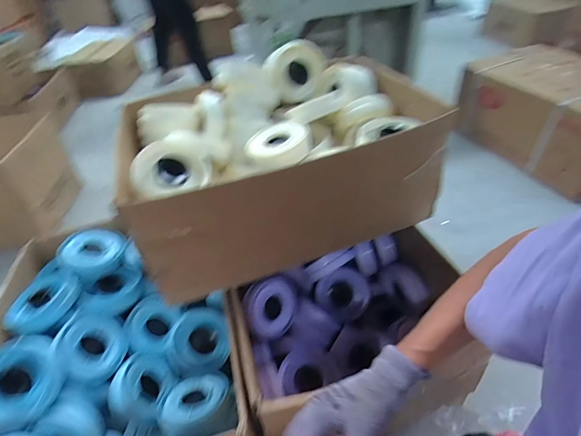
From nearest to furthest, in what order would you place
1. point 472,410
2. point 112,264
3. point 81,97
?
point 472,410 → point 112,264 → point 81,97

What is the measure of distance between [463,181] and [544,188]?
287 mm

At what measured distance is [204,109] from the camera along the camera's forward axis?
2.568 feet

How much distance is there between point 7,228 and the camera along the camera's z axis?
4.228ft

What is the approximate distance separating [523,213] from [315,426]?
134.0 centimetres

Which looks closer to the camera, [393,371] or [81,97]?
[393,371]

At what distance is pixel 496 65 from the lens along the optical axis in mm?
1524

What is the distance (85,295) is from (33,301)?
101 millimetres

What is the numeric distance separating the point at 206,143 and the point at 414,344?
1.663 ft

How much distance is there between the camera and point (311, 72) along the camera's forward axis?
87.4 centimetres

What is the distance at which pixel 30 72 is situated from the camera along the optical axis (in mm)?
1909

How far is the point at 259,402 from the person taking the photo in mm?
519

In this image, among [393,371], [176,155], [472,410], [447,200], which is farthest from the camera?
[447,200]

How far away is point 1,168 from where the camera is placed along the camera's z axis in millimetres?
1170

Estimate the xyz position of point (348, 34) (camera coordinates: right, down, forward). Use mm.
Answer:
(288, -918, 1777)

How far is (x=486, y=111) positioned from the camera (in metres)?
1.481

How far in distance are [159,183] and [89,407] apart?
1.424ft

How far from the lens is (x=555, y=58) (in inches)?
59.38

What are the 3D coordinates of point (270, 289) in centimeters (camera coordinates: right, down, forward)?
(-4.6, 15.8, 78.5)

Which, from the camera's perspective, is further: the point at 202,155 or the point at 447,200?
the point at 447,200

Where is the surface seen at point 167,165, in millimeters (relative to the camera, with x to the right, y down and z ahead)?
(-219, -93, 623)

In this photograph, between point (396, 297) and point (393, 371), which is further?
point (396, 297)

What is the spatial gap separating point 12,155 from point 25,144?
2.70 inches
